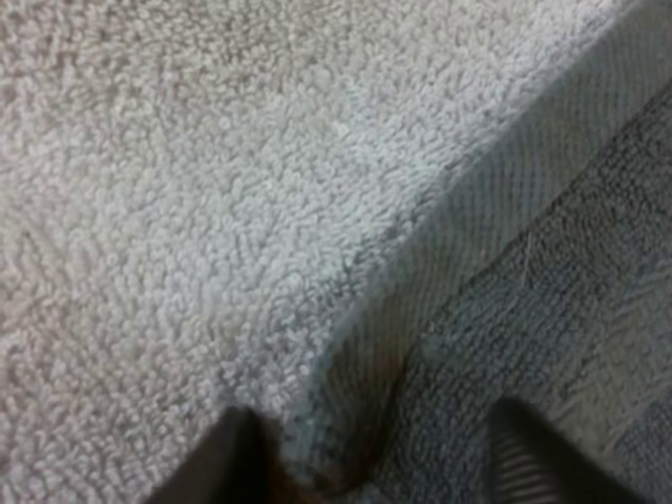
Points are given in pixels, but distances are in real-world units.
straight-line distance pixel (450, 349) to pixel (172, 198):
54 mm.
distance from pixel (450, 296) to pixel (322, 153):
35 mm.
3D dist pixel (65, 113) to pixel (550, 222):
86 mm.
